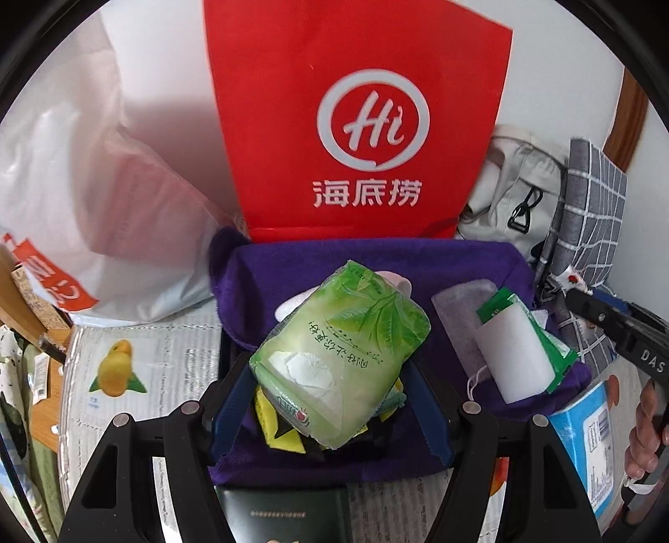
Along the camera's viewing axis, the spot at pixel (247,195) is 20 centimetres out.
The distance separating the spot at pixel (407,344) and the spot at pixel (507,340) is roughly 13 centimetres.
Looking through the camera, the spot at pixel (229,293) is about 21 centimetres away.
